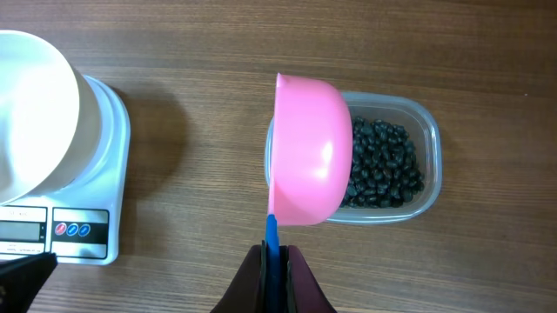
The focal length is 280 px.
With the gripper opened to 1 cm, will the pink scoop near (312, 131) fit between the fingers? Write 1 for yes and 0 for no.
0
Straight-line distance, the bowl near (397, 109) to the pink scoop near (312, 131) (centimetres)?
20 cm
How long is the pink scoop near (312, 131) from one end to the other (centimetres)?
6 cm
